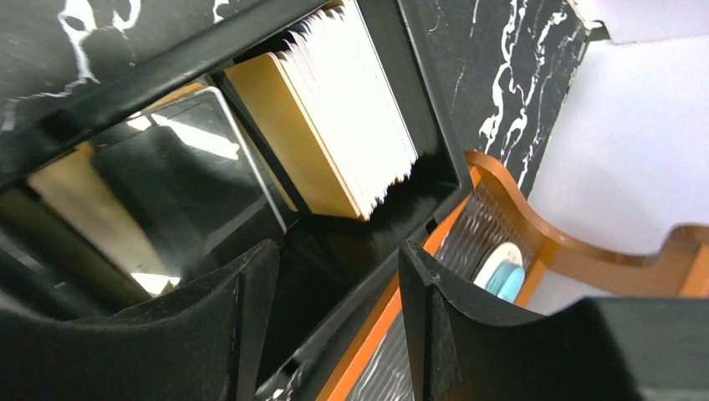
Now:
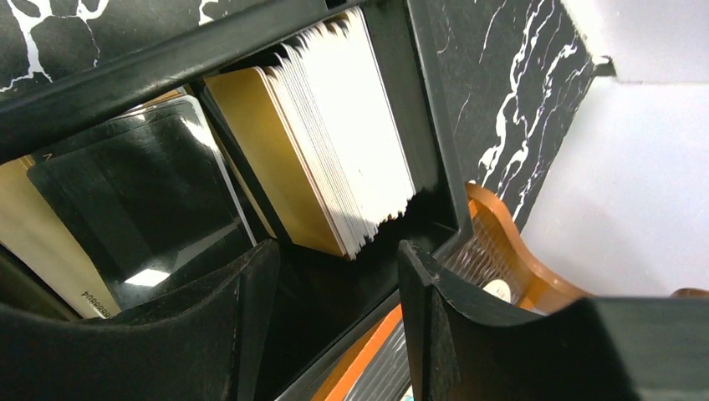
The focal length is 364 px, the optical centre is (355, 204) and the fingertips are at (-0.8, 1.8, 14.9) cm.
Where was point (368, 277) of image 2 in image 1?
[380, 231]
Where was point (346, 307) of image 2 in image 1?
[362, 260]
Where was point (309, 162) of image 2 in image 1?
[322, 136]
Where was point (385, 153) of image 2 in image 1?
[386, 122]
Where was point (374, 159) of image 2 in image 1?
[377, 129]
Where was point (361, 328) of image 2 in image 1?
[379, 276]
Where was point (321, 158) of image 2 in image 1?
[331, 131]
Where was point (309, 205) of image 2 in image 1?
[325, 177]
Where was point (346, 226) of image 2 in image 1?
[359, 192]
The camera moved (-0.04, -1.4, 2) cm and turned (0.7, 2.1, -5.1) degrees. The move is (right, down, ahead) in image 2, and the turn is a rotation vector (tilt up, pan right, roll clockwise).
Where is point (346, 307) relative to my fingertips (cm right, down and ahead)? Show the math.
In image 1: (362, 260)
Lens distortion: small
Without the rotation = (362, 260) rotated by (-0.7, -2.1, 5.1) degrees = (343, 264)
Parallax in y = 264 - 307 = -43 px
Pixels from centre = 264 - 204 = 60 px
Depth = (focal length · move down - pixels from centre · move ahead) / parallax = (364 · (-1.4) - 60 · 2) / (-43) = (-509.6 - 120) / (-43) = -629.6 / (-43) = 14.6 cm
Right of the camera = (x - centre x) · depth / focal length = (346 - 355) · 14.6 / 364 = -0.4 cm
Down from the camera = (y - centre y) · depth / focal length = (307 - 204) · 14.6 / 364 = 4.1 cm
Offset = (right, down, depth) - fingertips = (-0.4, 4.1, 14.6) - (-0.8, 1.8, 14.9) = (0.4, 2.3, -0.3) cm
Between the fingers? maybe
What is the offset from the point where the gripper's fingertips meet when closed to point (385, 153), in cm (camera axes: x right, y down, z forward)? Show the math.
In image 1: (386, 122)
Lens distortion: small
Without the rotation = (386, 122) rotated by (-0.7, -2.1, 5.1) degrees = (379, 129)
Parallax in y = 129 - 153 = -24 px
Pixels from centre = 129 - 204 = -75 px
Depth = (focal length · move down - pixels from centre · move ahead) / parallax = (364 · (-1.4) - (-75) · 2) / (-24) = (-509.6 - (-150)) / (-24) = -359.6 / (-24) = 15.0 cm
Right of the camera = (x - centre x) · depth / focal length = (385 - 355) · 15.0 / 364 = 1.2 cm
Down from the camera = (y - centre y) · depth / focal length = (153 - 204) · 15.0 / 364 = -2.1 cm
Offset = (right, down, depth) - fingertips = (1.2, -2.1, 15.0) - (-0.8, 1.8, 14.9) = (2.0, -3.9, 0.1) cm
Between the fingers? no
